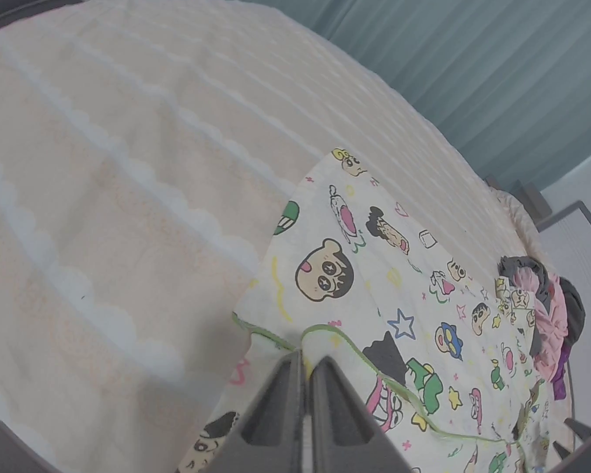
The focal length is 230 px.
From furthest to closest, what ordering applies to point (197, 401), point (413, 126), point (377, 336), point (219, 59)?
point (413, 126)
point (219, 59)
point (377, 336)
point (197, 401)

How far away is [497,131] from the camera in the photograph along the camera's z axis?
967 millimetres

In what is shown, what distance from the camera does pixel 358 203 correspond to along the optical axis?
0.227 metres

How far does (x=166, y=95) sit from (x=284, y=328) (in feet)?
0.745

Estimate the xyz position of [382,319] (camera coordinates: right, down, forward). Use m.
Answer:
(0.067, 0.064, 0.161)

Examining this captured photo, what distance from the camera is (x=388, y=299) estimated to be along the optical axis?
0.582 ft

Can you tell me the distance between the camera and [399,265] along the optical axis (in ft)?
0.684

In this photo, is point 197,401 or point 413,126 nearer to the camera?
point 197,401

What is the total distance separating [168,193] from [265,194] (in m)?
0.071

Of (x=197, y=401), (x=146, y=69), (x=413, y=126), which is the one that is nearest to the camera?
(x=197, y=401)

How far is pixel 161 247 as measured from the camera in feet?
0.388

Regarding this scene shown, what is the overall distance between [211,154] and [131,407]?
17.1 centimetres

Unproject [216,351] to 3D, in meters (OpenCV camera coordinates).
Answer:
(-0.040, 0.057, 0.104)

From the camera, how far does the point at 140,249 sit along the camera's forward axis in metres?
0.112

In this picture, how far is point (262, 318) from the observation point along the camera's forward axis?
0.403 feet

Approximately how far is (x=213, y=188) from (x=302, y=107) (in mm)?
207

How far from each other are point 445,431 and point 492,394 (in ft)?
0.442

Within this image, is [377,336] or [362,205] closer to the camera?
[377,336]

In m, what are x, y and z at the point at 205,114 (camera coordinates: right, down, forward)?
(-0.085, -0.114, 0.190)

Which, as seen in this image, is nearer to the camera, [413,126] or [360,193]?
[360,193]

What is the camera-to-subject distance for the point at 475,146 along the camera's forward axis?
108.1 centimetres

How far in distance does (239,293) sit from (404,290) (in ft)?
0.495

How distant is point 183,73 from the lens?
0.683ft
